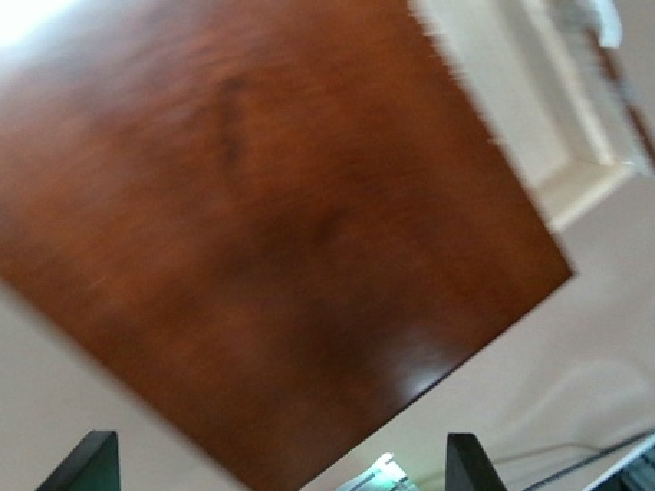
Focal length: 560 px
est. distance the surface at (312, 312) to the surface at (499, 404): 41.9 centimeters
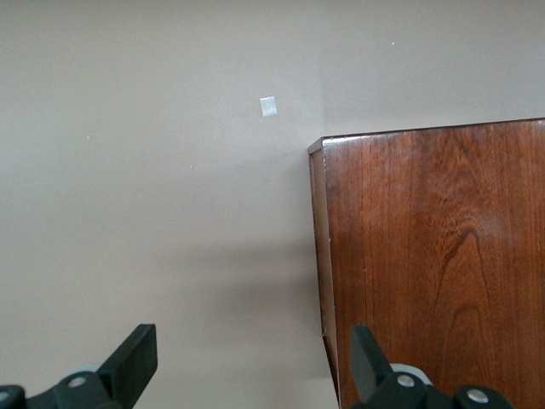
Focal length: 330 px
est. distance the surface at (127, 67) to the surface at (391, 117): 44.9 centimeters
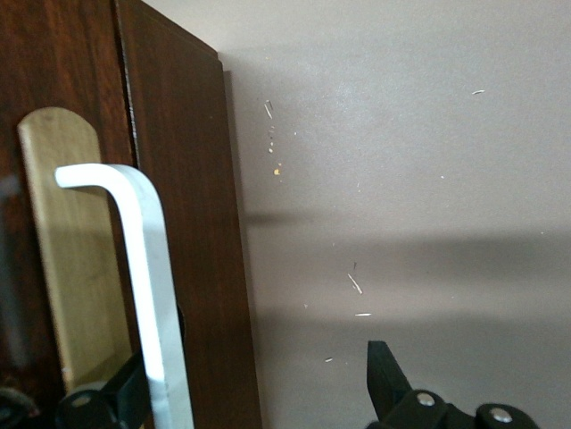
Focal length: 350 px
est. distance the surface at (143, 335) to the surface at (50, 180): 6.0 centimeters
